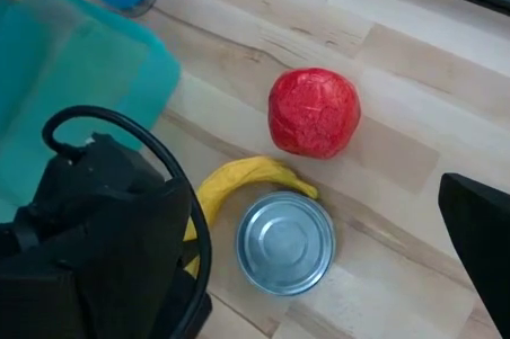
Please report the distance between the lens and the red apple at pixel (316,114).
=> 11.0 in.
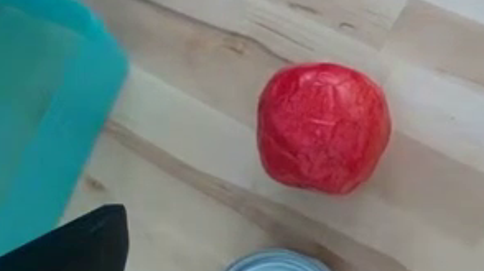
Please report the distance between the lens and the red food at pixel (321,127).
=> 11.0 in.
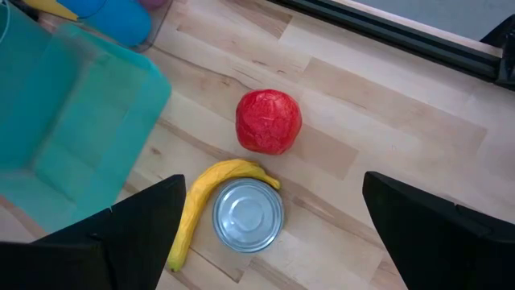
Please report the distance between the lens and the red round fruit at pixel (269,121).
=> 10.9 in.
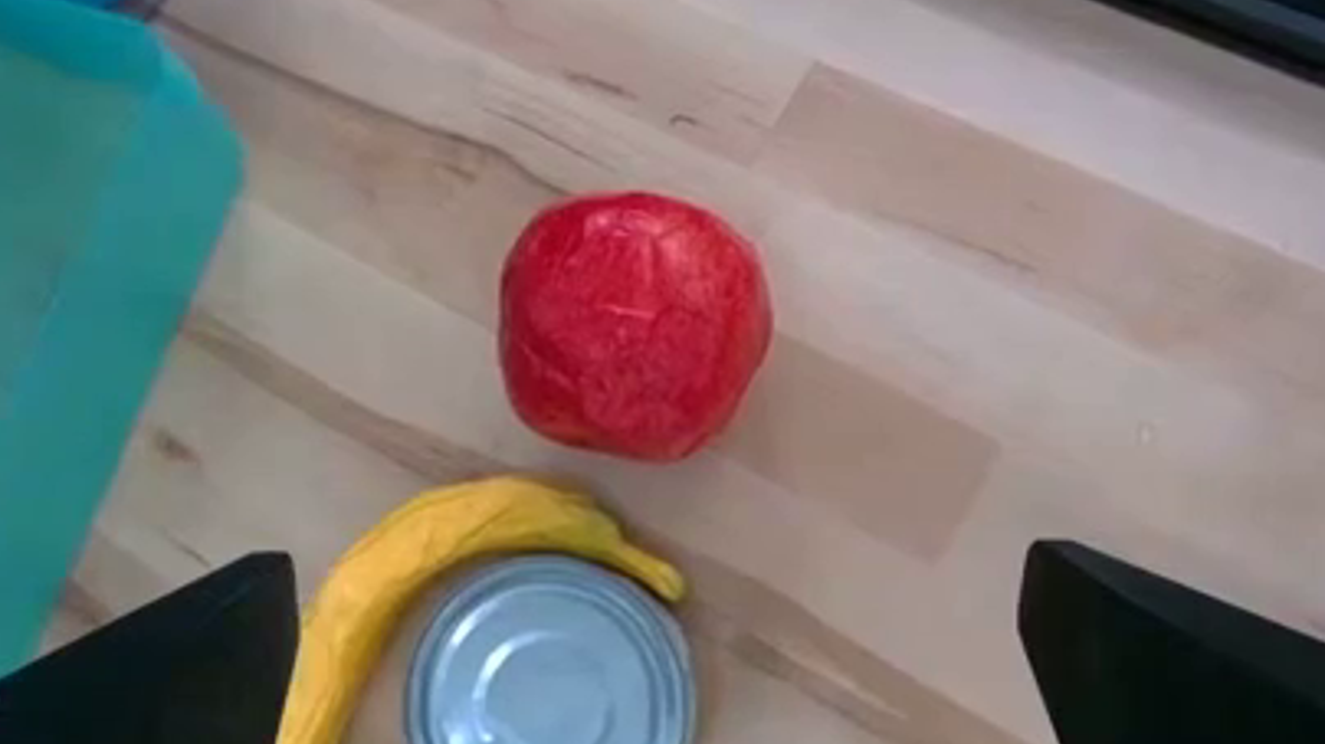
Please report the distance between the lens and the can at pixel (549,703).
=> 12.2 in.
